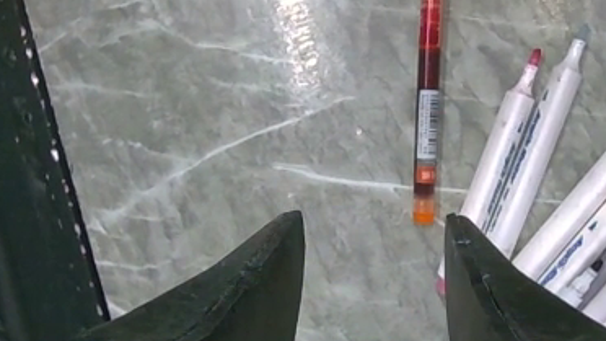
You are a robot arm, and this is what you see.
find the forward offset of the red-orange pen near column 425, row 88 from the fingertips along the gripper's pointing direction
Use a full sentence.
Looking down the gripper's axis, the fingertips are behind the red-orange pen near column 425, row 88 by 4.5 inches.
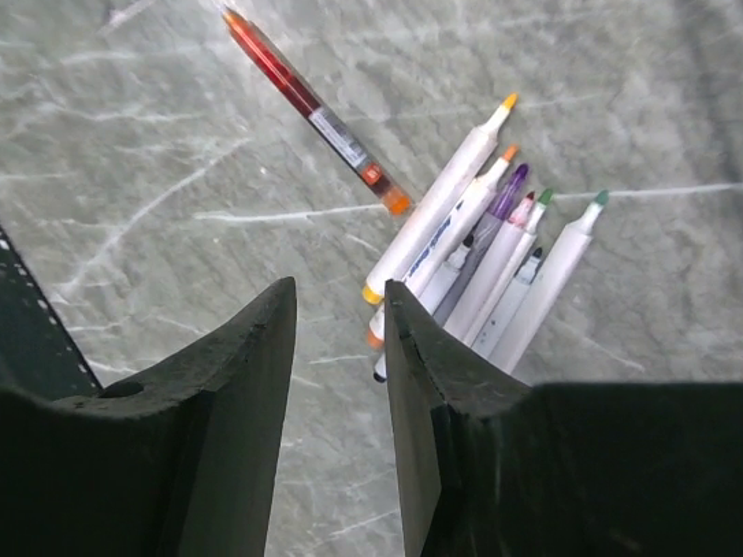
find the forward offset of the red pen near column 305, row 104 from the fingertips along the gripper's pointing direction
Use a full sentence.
Looking down the gripper's axis, the fingertips are behind the red pen near column 305, row 104 by 4.4 inches.
